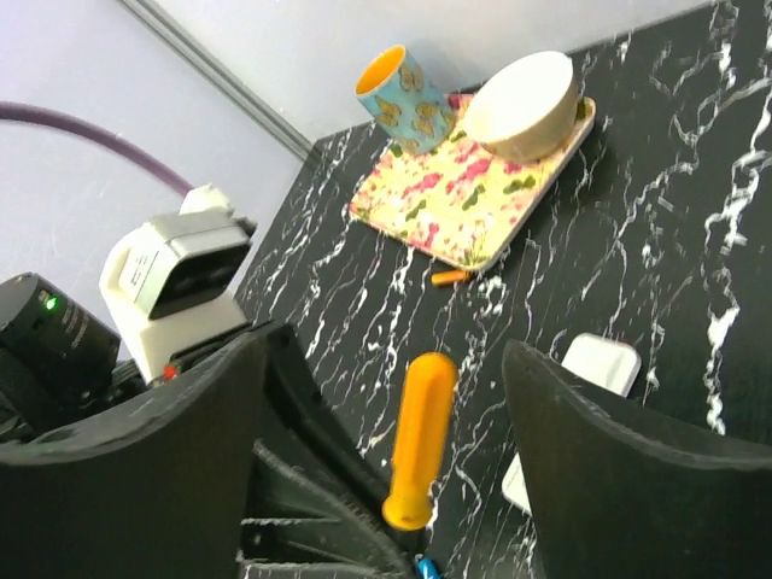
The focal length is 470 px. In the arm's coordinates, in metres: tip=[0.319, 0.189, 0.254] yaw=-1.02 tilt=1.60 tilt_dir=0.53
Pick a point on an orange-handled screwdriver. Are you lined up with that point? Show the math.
Orange-handled screwdriver: pixel (432, 376)
Where the gripper would land if it went straight down: (434, 389)
Error right in the image ~ 0.000 m
Error up in the image ~ 0.004 m
Image right, in the arm's axes = (cos(yaw), sin(yaw)) = (cos(-1.02), sin(-1.02)) = (0.523, -0.852)
Image up, in the arm's axes = (-sin(yaw), cos(yaw)) = (0.852, 0.523)
Move = error right * image right + error up * image up = 0.000 * (0.523, -0.852) + 0.004 * (0.852, 0.523) = (0.003, 0.002) m
Goal = tip + move = (0.319, 0.189) + (0.003, 0.002) = (0.322, 0.191) m
Distance to move = sqrt(0.003**2 + 0.002**2) = 0.004 m
Lined up (within 0.02 m)? 0.004 < 0.02, so yes
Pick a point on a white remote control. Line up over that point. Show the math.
White remote control: pixel (607, 362)
Where the gripper would land if it went straight down: (434, 389)
Error right in the image ~ 0.022 m
Error up in the image ~ 0.099 m
Image right, in the arm's axes = (cos(yaw), sin(yaw)) = (cos(-1.02), sin(-1.02)) = (0.523, -0.852)
Image up, in the arm's axes = (-sin(yaw), cos(yaw)) = (0.852, 0.523)
Move = error right * image right + error up * image up = 0.022 * (0.523, -0.852) + 0.099 * (0.852, 0.523) = (0.096, 0.033) m
Goal = tip + move = (0.319, 0.189) + (0.096, 0.033) = (0.415, 0.222) m
Distance to move = sqrt(0.096**2 + 0.033**2) = 0.102 m
Lined up before moving (within 0.02 m)? 0.102 >= 0.02, so no
